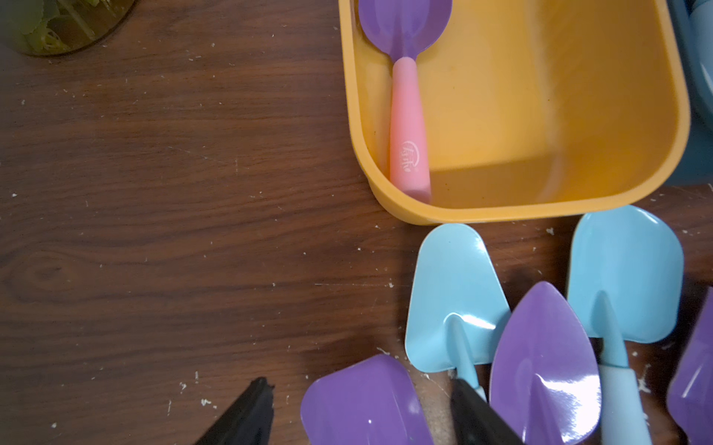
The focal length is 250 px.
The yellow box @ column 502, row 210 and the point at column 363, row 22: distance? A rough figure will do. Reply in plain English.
I get 17 cm.
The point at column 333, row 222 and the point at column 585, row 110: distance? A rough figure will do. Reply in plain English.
I get 19 cm.
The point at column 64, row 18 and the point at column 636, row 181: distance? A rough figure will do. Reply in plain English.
I get 39 cm.
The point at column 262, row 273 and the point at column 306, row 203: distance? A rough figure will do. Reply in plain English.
I get 6 cm.
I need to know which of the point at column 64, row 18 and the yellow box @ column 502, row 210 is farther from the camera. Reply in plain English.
the point at column 64, row 18
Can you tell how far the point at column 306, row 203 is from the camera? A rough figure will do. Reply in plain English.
Roughly 18 cm.
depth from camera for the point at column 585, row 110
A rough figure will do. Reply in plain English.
About 17 cm.
